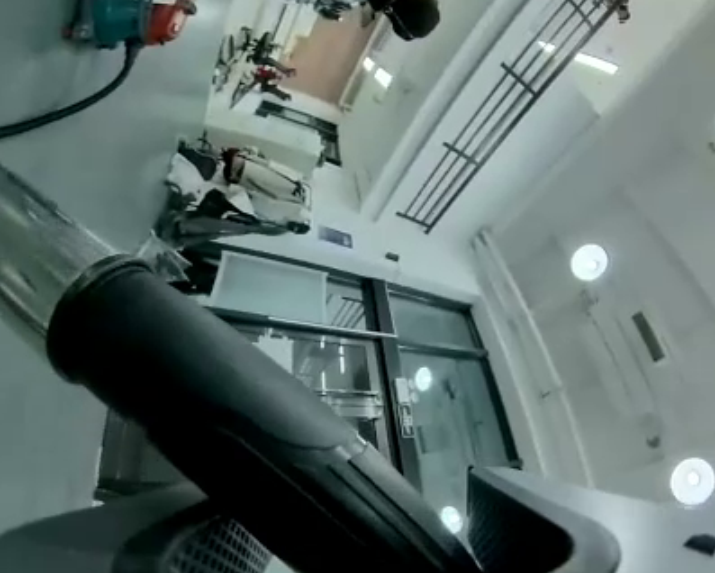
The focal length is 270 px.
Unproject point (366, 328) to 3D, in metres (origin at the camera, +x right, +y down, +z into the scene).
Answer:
(0.112, 0.531, 3.415)

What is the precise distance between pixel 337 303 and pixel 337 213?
137.7 cm

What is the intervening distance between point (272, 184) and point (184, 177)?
92.9 cm

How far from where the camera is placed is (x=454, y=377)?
3.498 metres

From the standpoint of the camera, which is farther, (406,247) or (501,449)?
(406,247)

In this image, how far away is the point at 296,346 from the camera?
8.975 ft

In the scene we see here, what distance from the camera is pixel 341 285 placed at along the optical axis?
3742 millimetres

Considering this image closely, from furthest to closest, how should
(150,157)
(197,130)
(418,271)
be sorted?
1. (418,271)
2. (197,130)
3. (150,157)

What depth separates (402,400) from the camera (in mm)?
2686

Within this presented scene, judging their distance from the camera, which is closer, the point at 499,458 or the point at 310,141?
the point at 499,458

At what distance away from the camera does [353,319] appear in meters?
3.448

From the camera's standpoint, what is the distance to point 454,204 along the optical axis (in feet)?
14.589

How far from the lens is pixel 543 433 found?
9.435 ft

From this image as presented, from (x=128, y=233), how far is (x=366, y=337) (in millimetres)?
2541

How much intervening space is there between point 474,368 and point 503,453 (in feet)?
4.300

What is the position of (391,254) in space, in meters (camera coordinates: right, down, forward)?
(0.476, -0.450, 3.853)

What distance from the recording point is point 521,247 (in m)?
4.932
